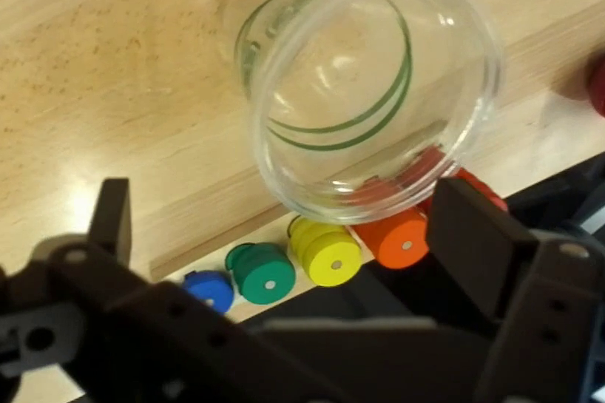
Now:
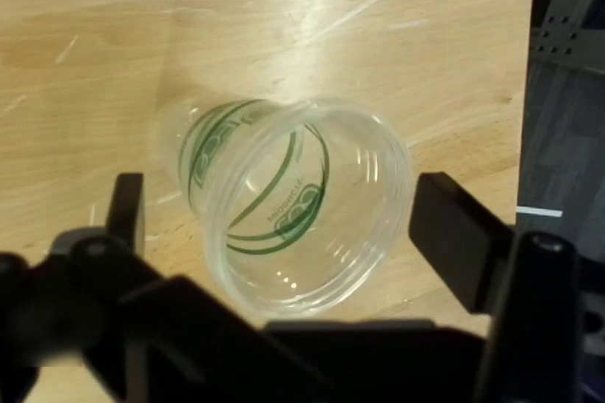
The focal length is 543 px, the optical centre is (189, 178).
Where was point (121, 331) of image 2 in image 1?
on the gripper
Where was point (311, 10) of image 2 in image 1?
out of view
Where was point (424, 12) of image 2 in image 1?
out of view
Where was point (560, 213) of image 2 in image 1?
out of view
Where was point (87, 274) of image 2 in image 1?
on the gripper
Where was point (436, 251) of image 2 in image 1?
on the gripper
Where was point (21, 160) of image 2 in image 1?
out of view
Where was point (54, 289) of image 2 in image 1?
on the gripper
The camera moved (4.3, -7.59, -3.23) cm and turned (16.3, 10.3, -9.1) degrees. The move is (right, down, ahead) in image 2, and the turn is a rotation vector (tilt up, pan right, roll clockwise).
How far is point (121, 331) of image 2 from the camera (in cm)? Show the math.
Match in image 1: it moves with the camera, so can't triangulate
Depth by eye ≈ 9.5 cm
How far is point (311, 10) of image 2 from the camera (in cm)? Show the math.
Match in image 1: out of view, so can't triangulate
Depth by eye ≈ 34.6 cm
